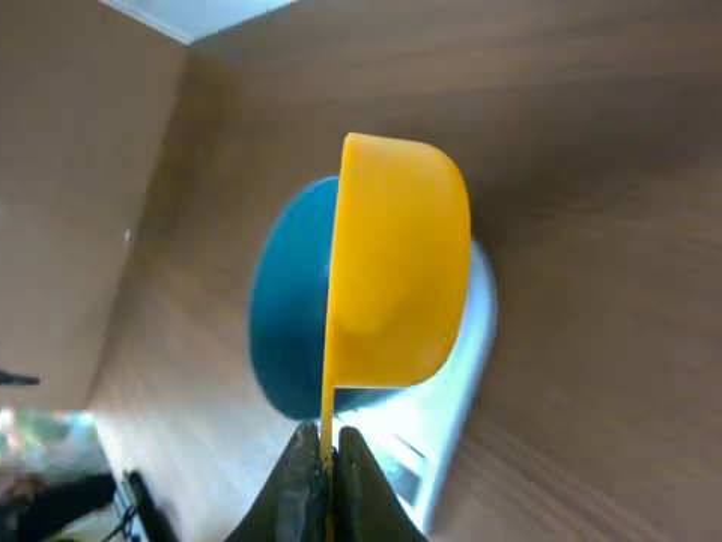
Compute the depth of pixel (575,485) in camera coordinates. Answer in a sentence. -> The camera sees pixel (575,485) at a depth of 283 mm.
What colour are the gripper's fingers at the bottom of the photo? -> Black or dark grey
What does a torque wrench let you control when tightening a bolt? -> It lets you control how much turning force is applied to the bolt.
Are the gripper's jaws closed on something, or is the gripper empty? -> The jaws are closed on a thin handle.
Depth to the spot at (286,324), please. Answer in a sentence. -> The estimated depth of the spot at (286,324) from the camera is 399 mm.
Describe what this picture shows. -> A dark gripper holds a yellow-orange scoop-like utensil by its thin handle, with a rounded teal object and a pale, shiny object behind it on a brown wood-look surface.
